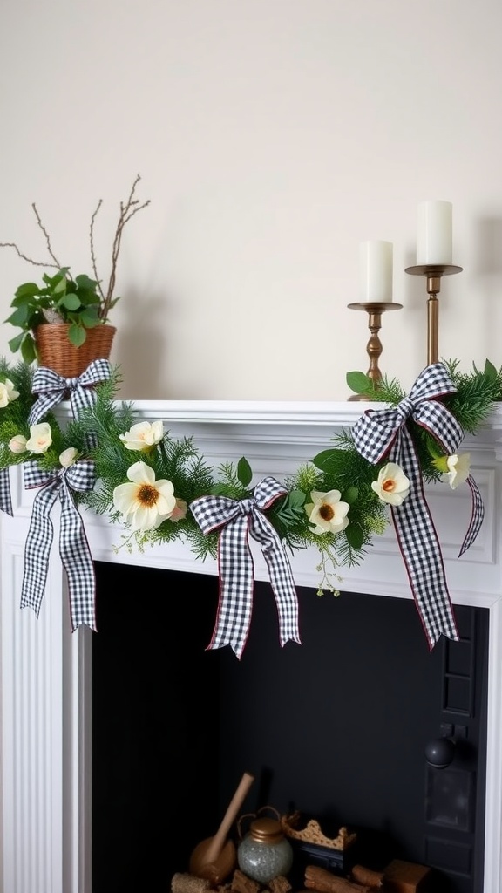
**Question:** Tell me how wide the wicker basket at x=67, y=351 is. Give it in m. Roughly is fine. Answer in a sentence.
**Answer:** The width of the wicker basket at x=67, y=351 is 0.12 m.

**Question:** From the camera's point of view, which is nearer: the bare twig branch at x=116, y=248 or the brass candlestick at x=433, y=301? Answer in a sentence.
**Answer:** Measured from the camera, the closer of the bare twig branch at x=116, y=248 and the brass candlestick at x=433, y=301 is the brass candlestick.

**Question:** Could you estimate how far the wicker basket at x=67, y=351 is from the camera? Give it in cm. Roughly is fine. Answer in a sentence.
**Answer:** The range from the camera to the wicker basket at x=67, y=351 is 202 cm.

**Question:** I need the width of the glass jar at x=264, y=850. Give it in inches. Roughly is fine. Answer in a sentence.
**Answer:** The real-world width of the glass jar at x=264, y=850 is close to 4 in.

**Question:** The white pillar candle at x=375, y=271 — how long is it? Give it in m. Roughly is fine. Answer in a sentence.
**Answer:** Measured end to end, the white pillar candle at x=375, y=271 is approximately 0.09 m.

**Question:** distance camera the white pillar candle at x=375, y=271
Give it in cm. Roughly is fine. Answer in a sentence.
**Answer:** From the viewpoint of this photo, the white pillar candle at x=375, y=271 is 183 cm away.

